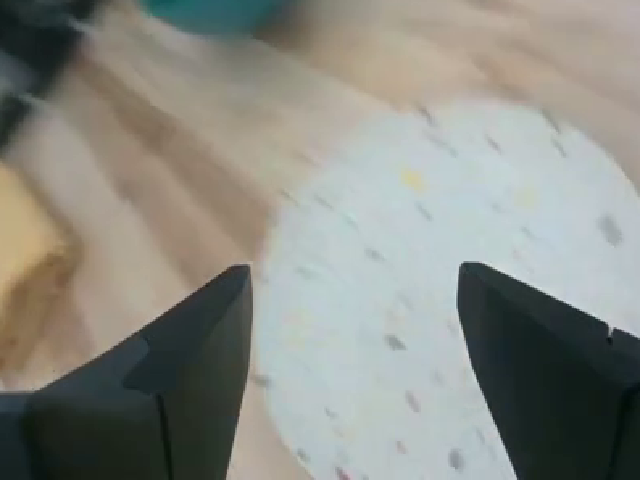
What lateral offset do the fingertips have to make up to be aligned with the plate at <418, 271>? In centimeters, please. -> Roughly 4.6 cm right for the plate at <418, 271>.
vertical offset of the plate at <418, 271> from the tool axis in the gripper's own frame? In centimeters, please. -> You'd move 7.5 cm down.
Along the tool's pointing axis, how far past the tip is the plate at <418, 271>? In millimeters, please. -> 140 mm forward.
